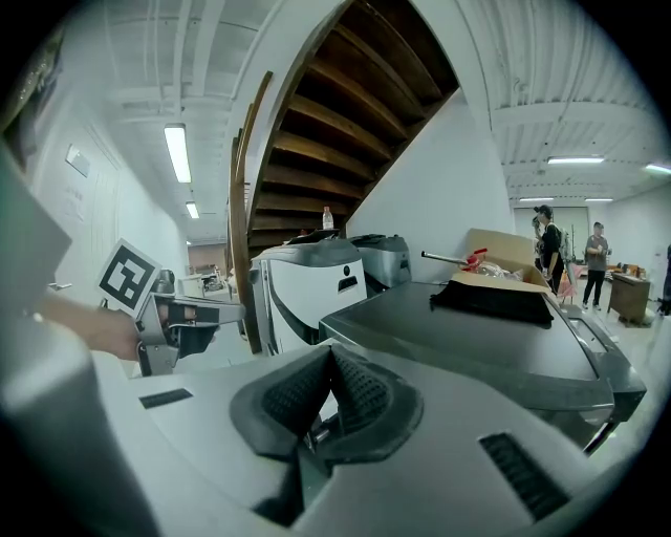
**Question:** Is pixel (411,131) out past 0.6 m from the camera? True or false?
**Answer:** True.

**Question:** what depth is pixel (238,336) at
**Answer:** Around 1.87 m.

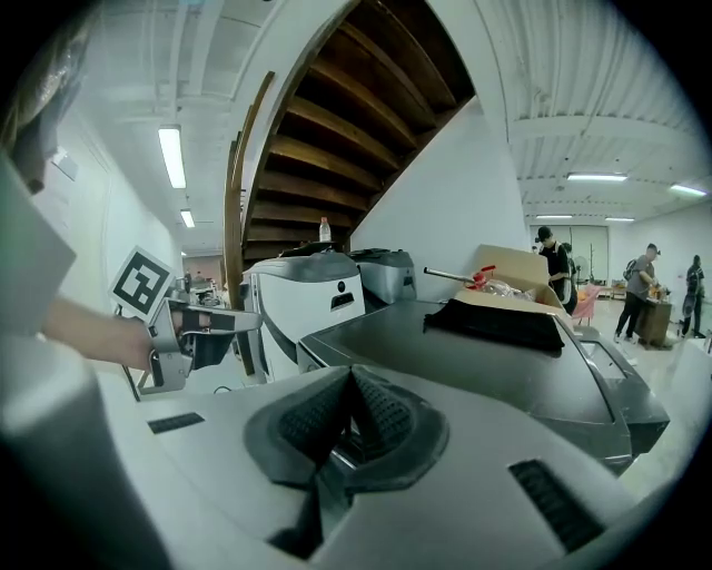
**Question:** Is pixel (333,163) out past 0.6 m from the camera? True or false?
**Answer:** True.

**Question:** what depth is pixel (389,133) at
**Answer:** Around 1.09 m.

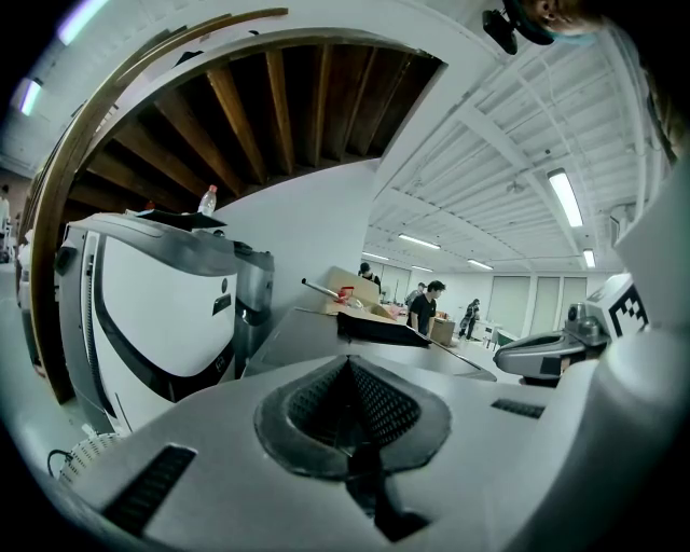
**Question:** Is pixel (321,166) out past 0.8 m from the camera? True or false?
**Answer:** True.

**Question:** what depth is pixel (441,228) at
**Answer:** Around 3.26 m.

